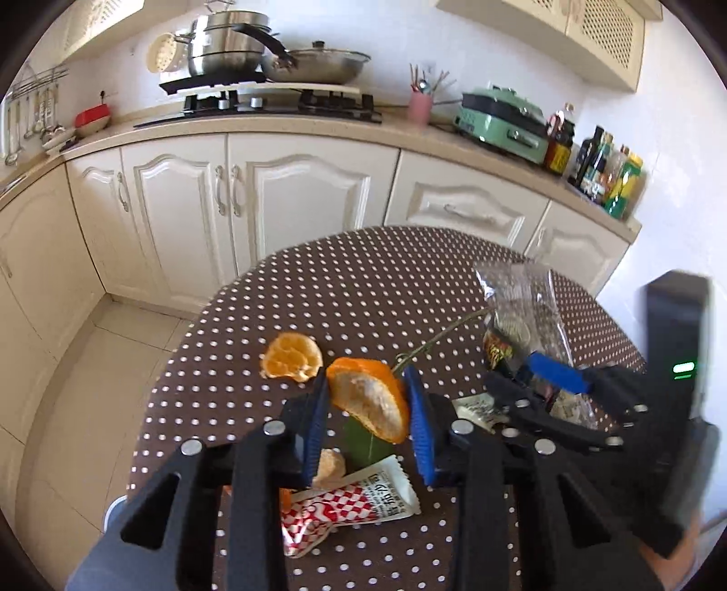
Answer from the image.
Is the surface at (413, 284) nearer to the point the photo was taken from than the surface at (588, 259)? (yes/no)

Yes.

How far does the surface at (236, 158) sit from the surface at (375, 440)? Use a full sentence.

The distance separating the surface at (375, 440) and the surface at (236, 158) is roughly 26.0 inches.

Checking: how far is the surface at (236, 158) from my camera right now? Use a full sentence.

Seen from the camera, the surface at (236, 158) lies at a depth of 21.6 inches.

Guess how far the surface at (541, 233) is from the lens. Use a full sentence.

The surface at (541, 233) lies at roughly 24.8 inches from the camera.

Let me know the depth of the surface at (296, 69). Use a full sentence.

From where the picture was taken, the surface at (296, 69) is about 20.4 inches away.

